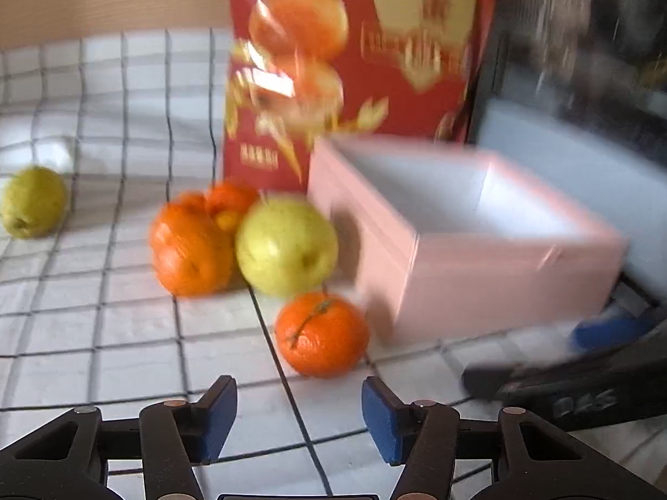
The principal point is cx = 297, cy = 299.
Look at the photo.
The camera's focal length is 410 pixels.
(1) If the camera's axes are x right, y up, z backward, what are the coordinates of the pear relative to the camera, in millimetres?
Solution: (-4, 20, -220)
